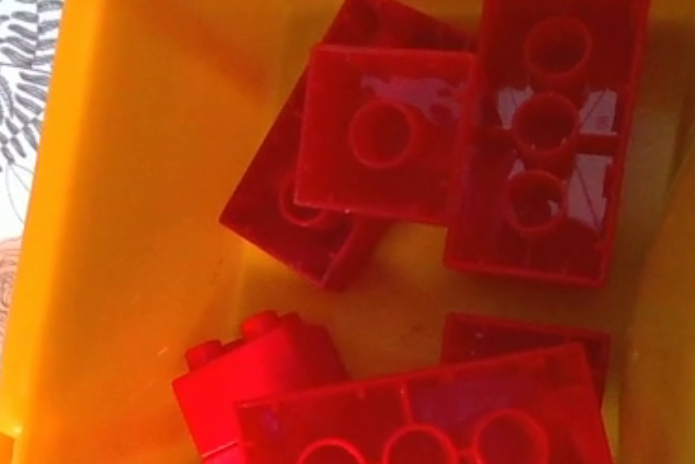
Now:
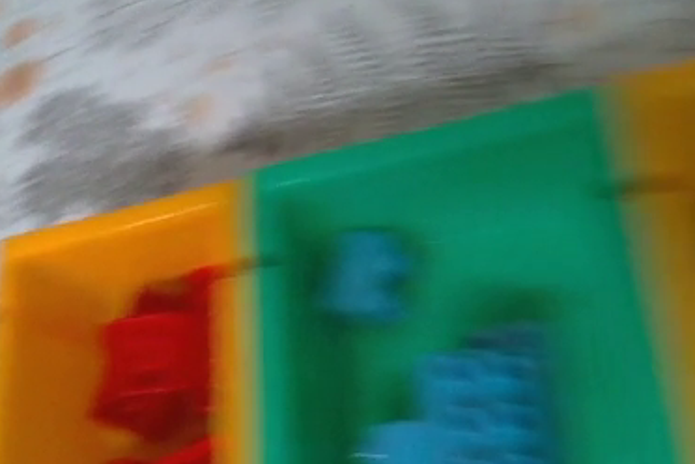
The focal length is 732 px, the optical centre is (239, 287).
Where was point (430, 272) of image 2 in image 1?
out of view
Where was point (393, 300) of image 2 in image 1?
out of view
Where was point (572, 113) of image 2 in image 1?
out of view
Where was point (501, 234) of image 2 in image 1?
out of view
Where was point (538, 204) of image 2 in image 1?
out of view
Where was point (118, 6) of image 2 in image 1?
out of view
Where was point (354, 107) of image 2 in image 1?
out of view
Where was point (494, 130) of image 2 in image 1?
out of view
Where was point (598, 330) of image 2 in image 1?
out of view
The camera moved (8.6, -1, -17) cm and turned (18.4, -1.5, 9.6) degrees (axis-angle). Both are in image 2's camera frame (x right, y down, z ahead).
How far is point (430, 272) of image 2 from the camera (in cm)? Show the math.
Same point in image 1: out of view, so can't triangulate
Depth by eye ≈ 29.8 cm
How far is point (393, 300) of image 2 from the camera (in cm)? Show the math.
Same point in image 1: out of view, so can't triangulate
Depth by eye ≈ 28.4 cm
